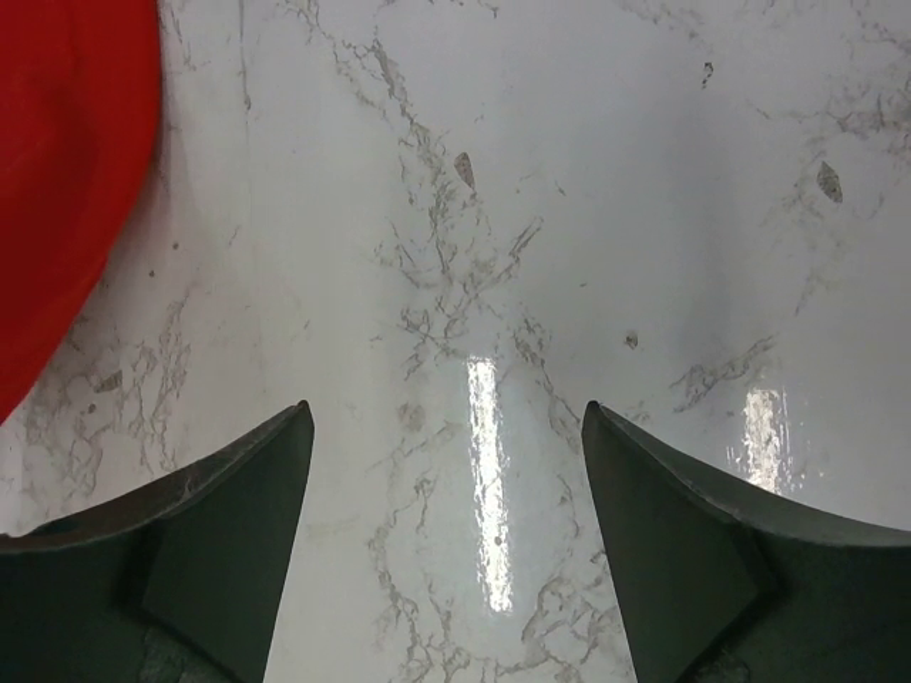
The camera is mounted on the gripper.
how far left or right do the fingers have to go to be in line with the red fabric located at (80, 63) 6.6 inches left.
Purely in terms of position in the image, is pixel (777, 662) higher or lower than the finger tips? Lower.
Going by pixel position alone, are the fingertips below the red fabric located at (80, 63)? Yes.
